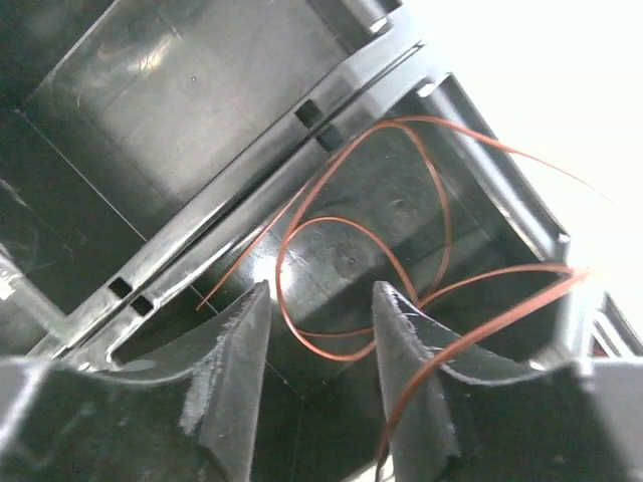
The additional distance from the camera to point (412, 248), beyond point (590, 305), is 4.9 cm.
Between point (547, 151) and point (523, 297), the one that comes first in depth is point (523, 297).
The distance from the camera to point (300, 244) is 21.4 cm.
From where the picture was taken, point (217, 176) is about 12.6 cm away.
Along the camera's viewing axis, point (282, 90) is 19.1 cm out.
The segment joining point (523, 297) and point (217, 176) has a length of 13.6 cm.
